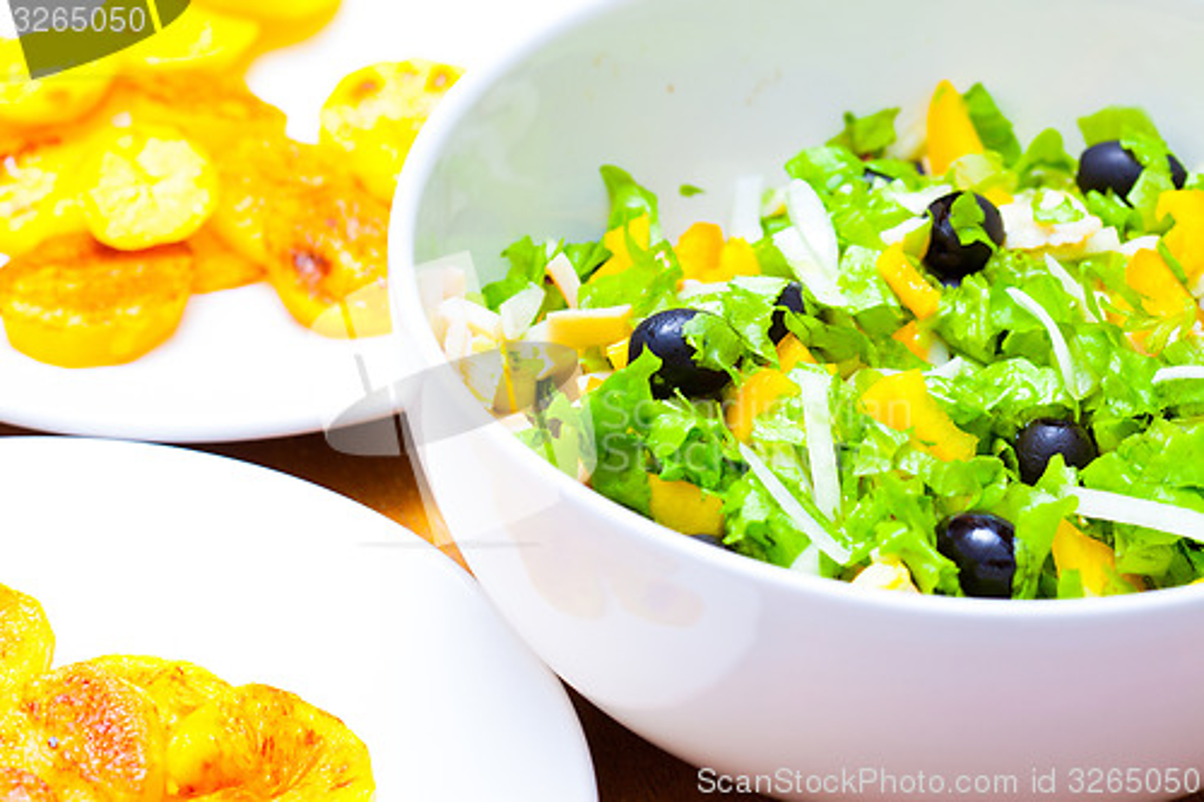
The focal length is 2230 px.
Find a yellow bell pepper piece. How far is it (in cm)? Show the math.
Pixel: (918, 415)
Opposite edges: (875, 384), (971, 456)
Size in the image = sqrt((971 - 875)^2 + (456 - 384)^2) = 120 px
Actual size: about 2.2 cm
Distance = focal length * actual size / size in the image = 2230 * 2.2 / 120 = 40.9 cm
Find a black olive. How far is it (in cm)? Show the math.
Pixel: (1118, 169)
Opposite edges: (1079, 167), (1185, 174)
Size in the image = sqrt((1185 - 1079)^2 + (174 - 167)^2) = 106 px
Actual size: about 2.2 cm
Distance = focal length * actual size / size in the image = 2230 * 2.2 / 106 = 46.3 cm
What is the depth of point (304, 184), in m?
0.516
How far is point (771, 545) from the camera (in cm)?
39.1
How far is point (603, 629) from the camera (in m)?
0.375
